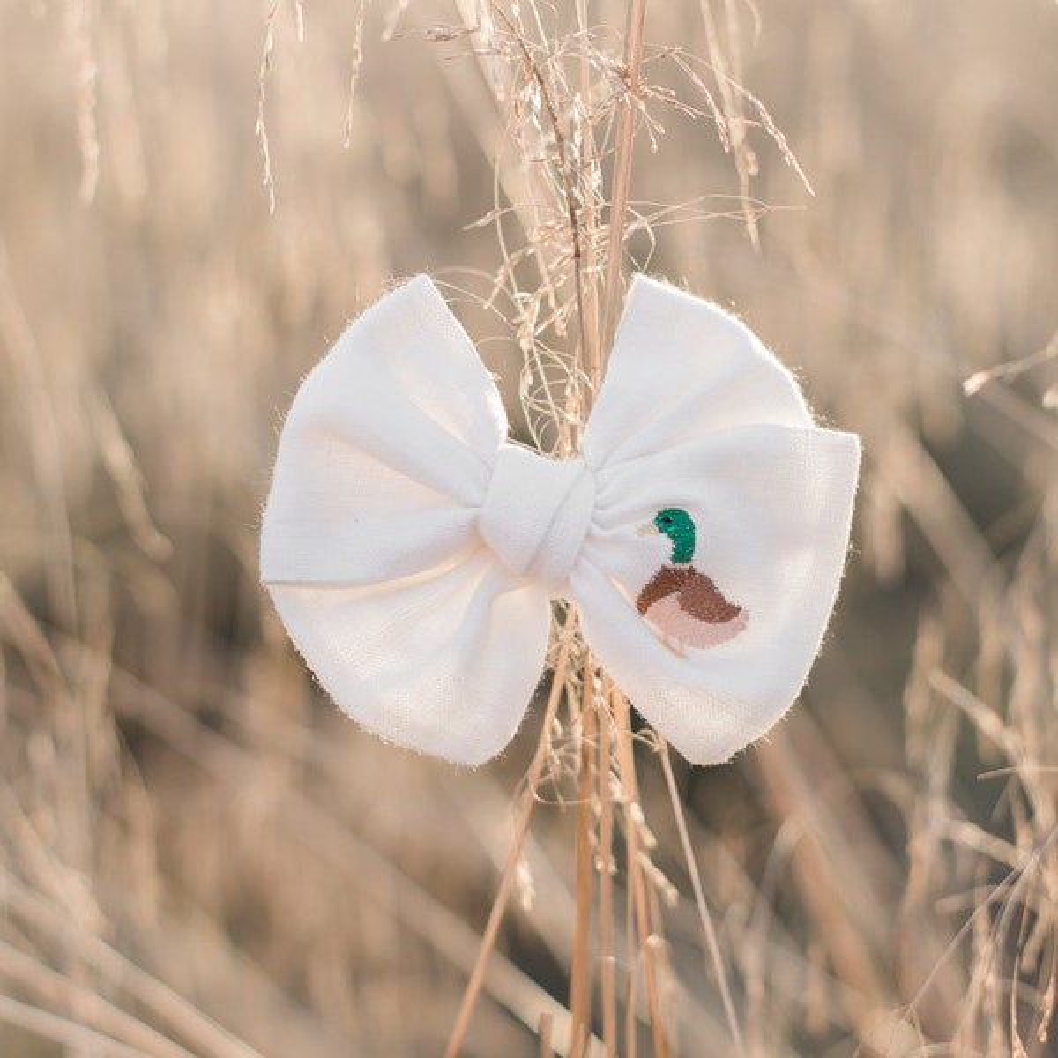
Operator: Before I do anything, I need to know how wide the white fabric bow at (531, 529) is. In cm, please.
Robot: 11.0 cm.
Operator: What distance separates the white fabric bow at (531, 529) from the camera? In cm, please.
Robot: 41.6 cm.
